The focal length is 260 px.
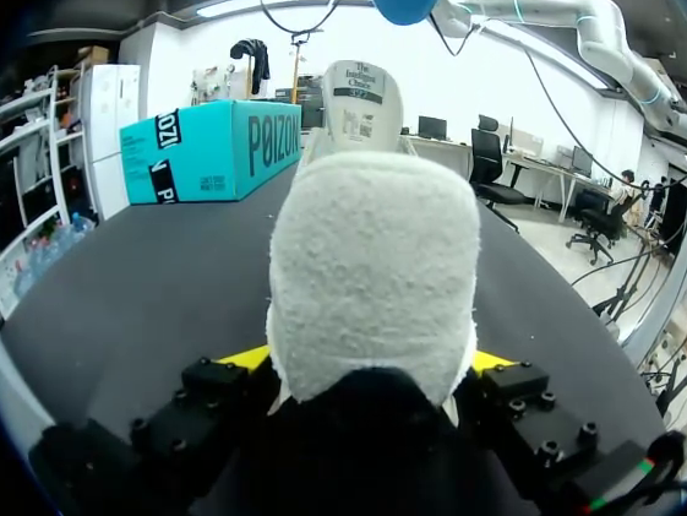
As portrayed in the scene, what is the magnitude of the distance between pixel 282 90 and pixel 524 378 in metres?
3.090

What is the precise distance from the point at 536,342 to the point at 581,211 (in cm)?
436.2

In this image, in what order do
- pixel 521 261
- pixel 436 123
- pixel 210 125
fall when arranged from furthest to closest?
pixel 436 123, pixel 210 125, pixel 521 261

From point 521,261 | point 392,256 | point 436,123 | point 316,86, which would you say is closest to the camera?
point 392,256

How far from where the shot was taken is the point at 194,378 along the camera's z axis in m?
0.065

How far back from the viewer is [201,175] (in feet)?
1.144

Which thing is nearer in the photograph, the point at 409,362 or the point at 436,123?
the point at 409,362

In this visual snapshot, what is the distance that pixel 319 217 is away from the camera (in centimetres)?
5.9

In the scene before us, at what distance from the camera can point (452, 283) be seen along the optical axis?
2.32 inches

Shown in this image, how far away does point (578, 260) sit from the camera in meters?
1.785

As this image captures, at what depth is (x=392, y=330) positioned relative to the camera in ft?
0.196

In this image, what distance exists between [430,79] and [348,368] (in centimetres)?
336.1

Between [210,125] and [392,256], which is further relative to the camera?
[210,125]

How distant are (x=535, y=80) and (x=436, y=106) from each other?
1.753m

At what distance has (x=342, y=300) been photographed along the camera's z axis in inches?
2.38

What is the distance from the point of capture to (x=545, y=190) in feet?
9.809

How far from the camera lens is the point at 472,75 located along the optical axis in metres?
2.340

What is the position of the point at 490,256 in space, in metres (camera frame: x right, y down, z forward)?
(0.163, -0.001, 0.255)

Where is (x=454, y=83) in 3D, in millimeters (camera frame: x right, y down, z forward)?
(1324, -2152, 2426)

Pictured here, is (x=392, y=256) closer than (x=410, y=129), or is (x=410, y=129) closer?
(x=392, y=256)

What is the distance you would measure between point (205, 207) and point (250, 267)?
8.00 inches

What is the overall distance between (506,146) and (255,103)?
3194 millimetres

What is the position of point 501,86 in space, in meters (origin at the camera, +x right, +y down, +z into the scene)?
(2.027, -2.283, 2.359)
